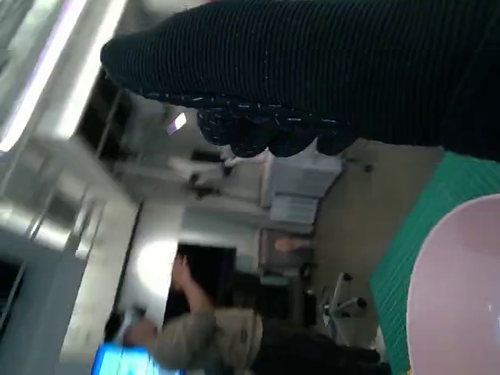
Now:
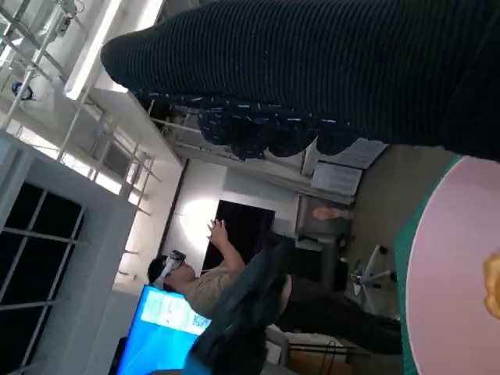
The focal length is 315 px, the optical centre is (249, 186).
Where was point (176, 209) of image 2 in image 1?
[132, 256]
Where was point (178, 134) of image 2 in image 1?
[130, 175]
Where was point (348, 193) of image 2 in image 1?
[306, 222]
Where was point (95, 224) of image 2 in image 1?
[38, 283]
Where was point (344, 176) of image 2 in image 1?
[301, 206]
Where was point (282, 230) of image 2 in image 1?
[245, 267]
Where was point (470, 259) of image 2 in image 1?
[475, 312]
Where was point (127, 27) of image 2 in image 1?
[70, 72]
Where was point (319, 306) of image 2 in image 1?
[293, 347]
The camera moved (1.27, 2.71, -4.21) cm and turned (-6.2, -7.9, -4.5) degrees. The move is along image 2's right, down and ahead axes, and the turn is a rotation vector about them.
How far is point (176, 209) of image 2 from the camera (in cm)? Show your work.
In image 1: (132, 256)
Lens distortion: small
With the camera's turn undone = (132, 256) rotated by (6.2, 7.9, 4.5) degrees = (177, 212)
Disparity in y = 212 - 209 = 3 px, too small to triangulate
Depth by eye ~ 435.1 cm
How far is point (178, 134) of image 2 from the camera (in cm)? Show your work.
In image 1: (130, 175)
Lens distortion: small
With the camera's turn undone = (130, 175) rotated by (6.2, 7.9, 4.5) degrees = (179, 134)
Disparity in x = 179 - 178 = 1 px, too small to triangulate
Depth by eye ~ 435.1 cm
